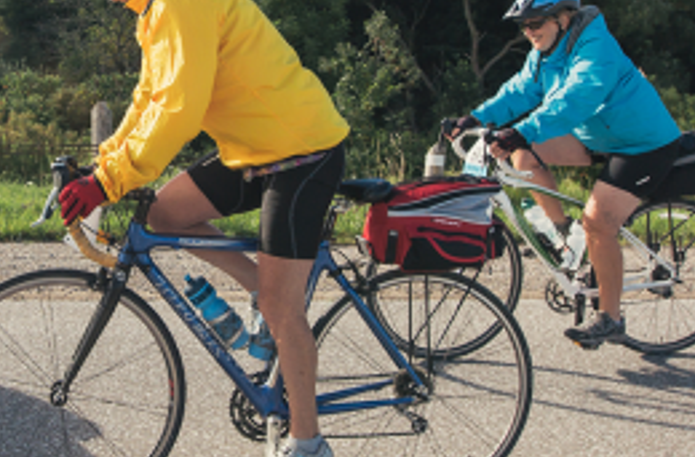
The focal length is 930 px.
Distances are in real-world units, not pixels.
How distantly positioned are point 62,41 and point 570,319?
33704mm

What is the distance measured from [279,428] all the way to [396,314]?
23.5 inches

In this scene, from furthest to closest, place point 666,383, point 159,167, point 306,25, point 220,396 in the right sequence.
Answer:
point 306,25 > point 666,383 > point 220,396 > point 159,167

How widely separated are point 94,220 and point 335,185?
0.85 meters

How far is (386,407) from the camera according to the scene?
3.60 metres

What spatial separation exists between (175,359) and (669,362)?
10.9 ft

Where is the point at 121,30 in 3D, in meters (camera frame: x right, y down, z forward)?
(-8.04, -7.10, 32.34)

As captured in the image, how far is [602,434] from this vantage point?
14.2 ft

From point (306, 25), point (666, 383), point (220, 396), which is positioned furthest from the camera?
point (306, 25)

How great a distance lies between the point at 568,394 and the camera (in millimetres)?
4819

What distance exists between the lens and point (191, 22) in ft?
9.19

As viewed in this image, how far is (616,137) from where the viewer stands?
17.5 ft

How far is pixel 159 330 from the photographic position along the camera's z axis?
315 cm

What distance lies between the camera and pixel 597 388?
4.95 m

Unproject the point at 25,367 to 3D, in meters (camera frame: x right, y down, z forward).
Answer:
(-1.11, 0.49, 3.13)

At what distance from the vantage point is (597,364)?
17.7 ft

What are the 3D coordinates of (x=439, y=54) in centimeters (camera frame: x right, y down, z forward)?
(386, -753, 4128)

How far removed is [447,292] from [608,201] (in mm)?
2040

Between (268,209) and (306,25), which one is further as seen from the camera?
(306,25)

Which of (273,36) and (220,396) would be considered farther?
(220,396)

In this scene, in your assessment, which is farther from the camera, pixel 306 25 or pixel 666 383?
pixel 306 25

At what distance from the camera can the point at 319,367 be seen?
346 cm

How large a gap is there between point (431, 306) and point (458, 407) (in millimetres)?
441
